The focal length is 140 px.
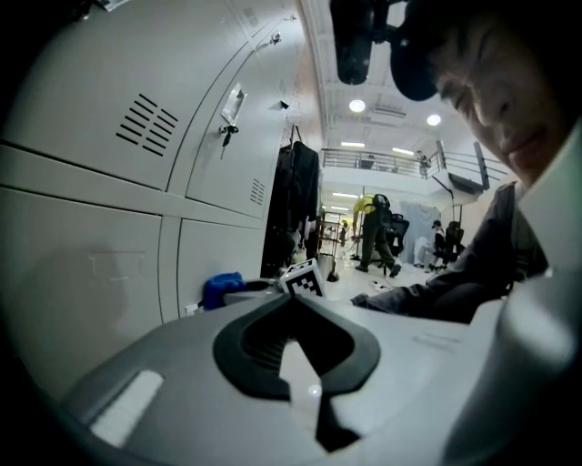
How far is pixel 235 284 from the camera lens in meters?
0.24

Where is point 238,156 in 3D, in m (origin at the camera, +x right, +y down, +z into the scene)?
(-0.116, -0.167, 0.270)

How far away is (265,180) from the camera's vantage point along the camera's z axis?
40.6 centimetres

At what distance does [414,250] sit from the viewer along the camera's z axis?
10.460 feet

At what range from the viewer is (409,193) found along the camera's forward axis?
332.5 centimetres

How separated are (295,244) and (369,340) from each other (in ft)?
3.32

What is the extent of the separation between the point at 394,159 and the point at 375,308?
5.09m

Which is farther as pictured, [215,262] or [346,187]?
[346,187]

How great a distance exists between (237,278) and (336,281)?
1.37 metres

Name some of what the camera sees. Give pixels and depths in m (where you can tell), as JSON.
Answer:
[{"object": "dark coat", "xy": [294, 205], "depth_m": 1.006}, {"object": "blue cloth", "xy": [222, 288], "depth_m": 0.228}, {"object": "lockers", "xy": [92, 265]}]

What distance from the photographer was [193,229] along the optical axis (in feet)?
0.64

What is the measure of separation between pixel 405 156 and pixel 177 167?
5.79m

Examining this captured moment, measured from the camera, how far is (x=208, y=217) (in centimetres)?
22.4

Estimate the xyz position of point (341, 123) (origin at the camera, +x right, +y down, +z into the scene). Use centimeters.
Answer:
(156.8, -340.4, 350.4)

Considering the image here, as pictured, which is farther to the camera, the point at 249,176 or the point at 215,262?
the point at 249,176

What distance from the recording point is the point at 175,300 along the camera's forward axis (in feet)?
0.54

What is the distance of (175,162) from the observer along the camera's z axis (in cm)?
14.5

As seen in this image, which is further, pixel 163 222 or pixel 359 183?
pixel 359 183
